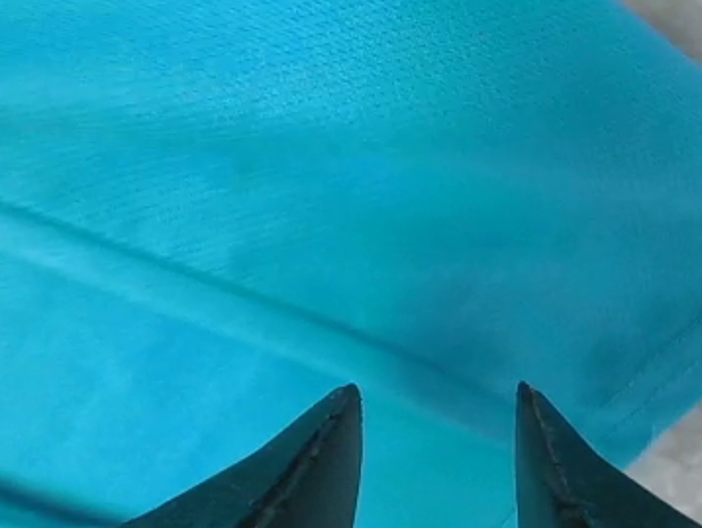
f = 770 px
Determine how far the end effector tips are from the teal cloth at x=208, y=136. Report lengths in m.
approx 0.068 m
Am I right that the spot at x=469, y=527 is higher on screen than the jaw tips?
no
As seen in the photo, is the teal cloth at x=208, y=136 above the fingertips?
yes
